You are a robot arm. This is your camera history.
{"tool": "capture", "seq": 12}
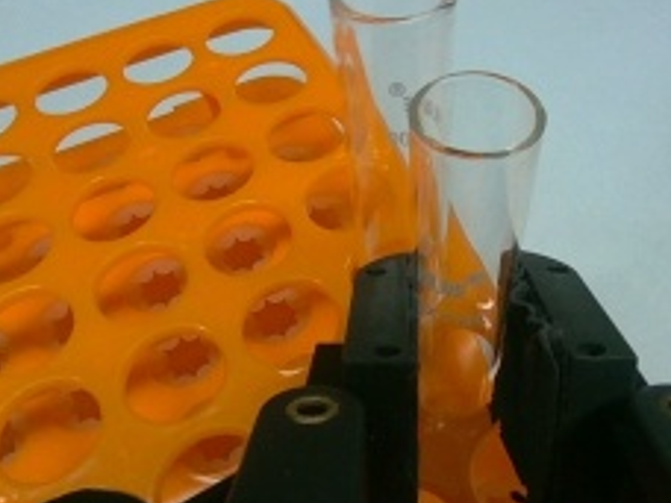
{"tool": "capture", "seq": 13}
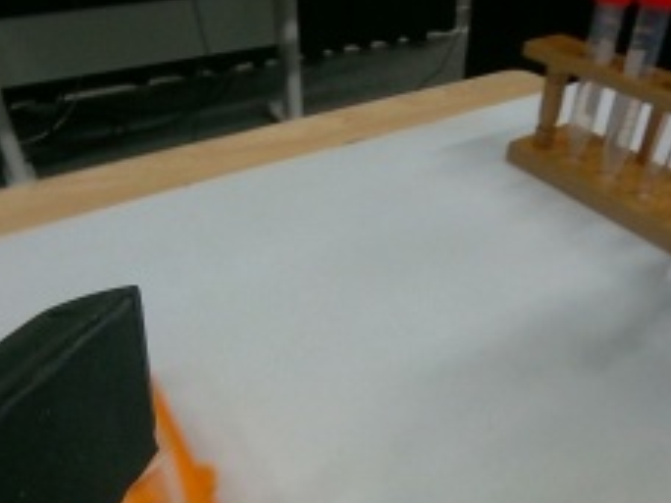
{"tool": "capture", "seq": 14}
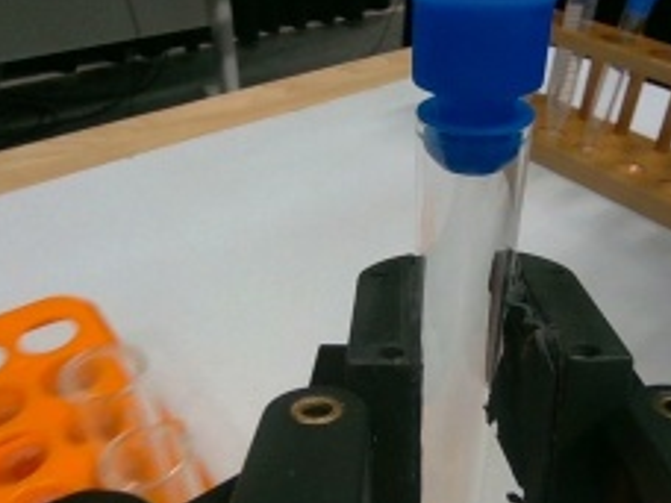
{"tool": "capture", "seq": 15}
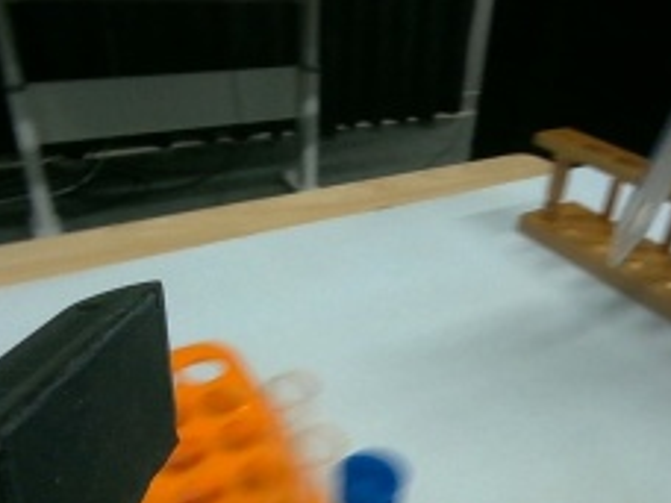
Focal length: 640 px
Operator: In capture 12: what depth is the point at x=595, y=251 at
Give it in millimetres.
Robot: 181 millimetres
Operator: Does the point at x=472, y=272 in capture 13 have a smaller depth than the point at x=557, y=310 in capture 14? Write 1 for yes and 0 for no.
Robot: 0
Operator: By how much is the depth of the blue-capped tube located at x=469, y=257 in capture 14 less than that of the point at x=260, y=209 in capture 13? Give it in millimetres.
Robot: 331 millimetres
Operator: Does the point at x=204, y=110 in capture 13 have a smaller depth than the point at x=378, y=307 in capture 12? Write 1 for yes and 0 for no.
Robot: 0
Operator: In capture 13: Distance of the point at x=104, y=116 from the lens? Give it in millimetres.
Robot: 2032 millimetres
